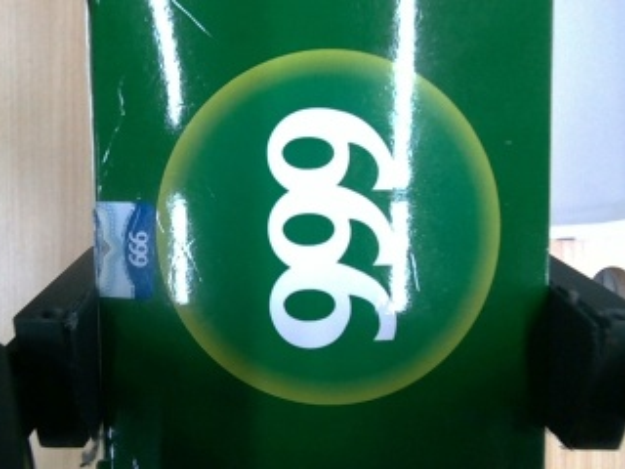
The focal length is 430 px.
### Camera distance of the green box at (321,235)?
2.9 in

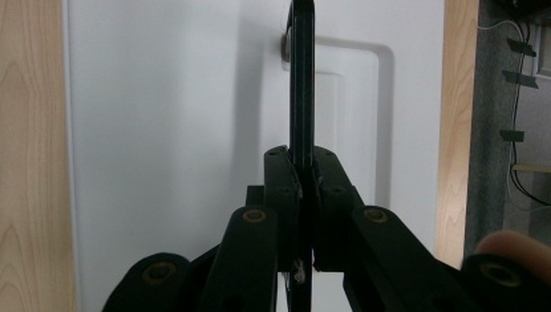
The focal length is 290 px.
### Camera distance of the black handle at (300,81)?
3.6 in

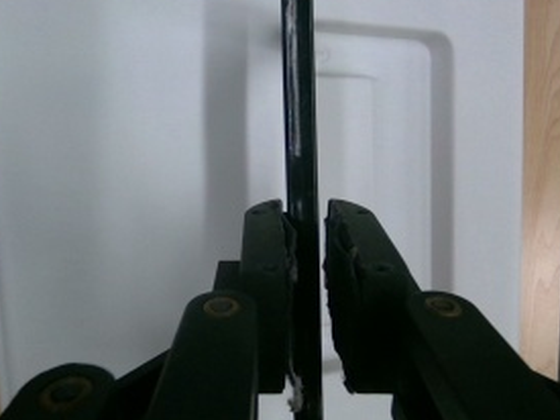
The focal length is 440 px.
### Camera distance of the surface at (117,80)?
9.3 in

